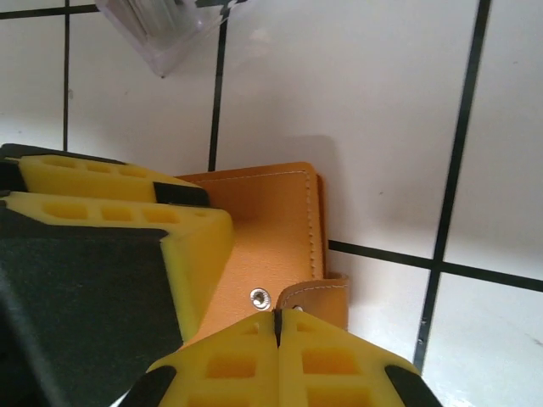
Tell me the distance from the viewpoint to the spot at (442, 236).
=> Approximately 122 mm.
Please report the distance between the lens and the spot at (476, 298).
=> Approximately 120 mm.
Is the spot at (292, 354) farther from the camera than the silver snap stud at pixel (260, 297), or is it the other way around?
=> The silver snap stud at pixel (260, 297).
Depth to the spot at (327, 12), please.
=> Approximately 130 mm.
